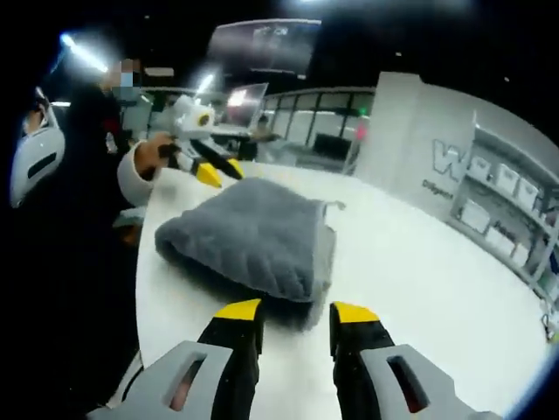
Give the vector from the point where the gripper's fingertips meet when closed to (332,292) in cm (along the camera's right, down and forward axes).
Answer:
(3.6, 3.1, 6.8)

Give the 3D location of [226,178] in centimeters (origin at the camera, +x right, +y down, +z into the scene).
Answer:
(-18.3, -10.8, 49.6)

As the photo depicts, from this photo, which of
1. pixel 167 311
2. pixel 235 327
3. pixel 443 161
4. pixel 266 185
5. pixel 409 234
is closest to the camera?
pixel 235 327

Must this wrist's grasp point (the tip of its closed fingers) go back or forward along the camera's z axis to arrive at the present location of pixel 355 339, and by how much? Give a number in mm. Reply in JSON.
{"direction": "back", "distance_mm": 63}

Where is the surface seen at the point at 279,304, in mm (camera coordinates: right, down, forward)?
(-11, 83, 165)

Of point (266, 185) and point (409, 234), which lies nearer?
point (266, 185)

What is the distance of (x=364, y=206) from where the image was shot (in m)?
0.578

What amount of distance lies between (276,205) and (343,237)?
0.166 m

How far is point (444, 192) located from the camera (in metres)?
1.873

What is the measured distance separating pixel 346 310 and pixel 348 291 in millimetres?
126

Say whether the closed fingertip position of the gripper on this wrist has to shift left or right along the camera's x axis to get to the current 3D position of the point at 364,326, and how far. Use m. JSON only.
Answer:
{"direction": "right", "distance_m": 0.023}

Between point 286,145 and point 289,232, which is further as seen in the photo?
point 286,145

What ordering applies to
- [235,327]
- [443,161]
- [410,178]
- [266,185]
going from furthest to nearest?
[410,178] > [443,161] > [266,185] > [235,327]

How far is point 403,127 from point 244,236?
2820 mm

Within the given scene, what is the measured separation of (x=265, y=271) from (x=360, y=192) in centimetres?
77.5

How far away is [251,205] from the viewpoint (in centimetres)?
20.7

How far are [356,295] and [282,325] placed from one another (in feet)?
0.335

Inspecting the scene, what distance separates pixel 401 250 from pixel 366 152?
8.709ft

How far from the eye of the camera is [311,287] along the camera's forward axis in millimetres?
120

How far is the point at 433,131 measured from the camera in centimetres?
183.9

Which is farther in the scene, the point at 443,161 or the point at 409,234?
the point at 443,161

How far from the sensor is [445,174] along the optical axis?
5.998ft

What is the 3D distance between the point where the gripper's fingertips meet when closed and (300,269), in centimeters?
1.9

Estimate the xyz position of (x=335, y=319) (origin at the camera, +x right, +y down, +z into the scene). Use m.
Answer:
(0.024, 0.056, 0.088)

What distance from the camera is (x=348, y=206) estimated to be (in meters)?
0.527

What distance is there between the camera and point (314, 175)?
2.939ft

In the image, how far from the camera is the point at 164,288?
0.138 m
